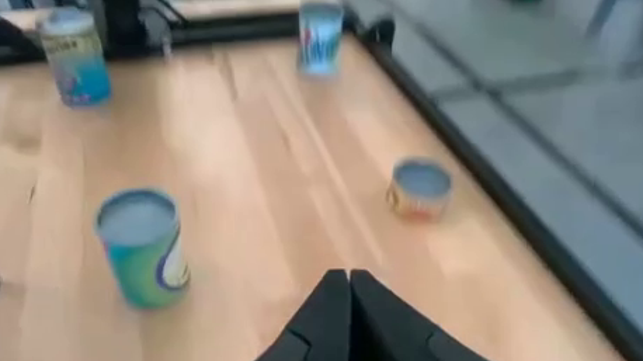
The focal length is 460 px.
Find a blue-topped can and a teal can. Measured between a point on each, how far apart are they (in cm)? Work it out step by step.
Blue-topped can: at (319, 13), depth ≈ 64.4 cm
Teal can: at (138, 221), depth ≈ 36.0 cm
Offset across the image ≈ 32.9 cm
Depth offset = 64.4 - 36.0 = 28.4 cm
Straight-line distance = √(offset across the image² + depth offset²) = √(32.9² + 28.4²) = 43.5 cm
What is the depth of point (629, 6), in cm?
318.8
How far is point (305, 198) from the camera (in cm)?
49.9
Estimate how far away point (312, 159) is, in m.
0.546
